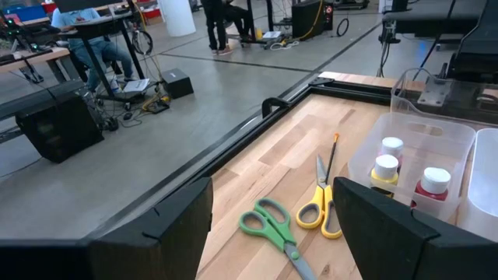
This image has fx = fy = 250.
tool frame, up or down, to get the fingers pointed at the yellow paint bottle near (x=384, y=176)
Down.
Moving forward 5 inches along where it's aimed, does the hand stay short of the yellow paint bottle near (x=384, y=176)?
Yes.
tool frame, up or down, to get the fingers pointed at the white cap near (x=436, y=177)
Down.
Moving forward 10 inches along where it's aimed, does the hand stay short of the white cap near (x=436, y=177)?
No.
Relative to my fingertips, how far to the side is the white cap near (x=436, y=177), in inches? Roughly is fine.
Right 8 inches.
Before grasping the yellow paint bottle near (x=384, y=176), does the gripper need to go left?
No.
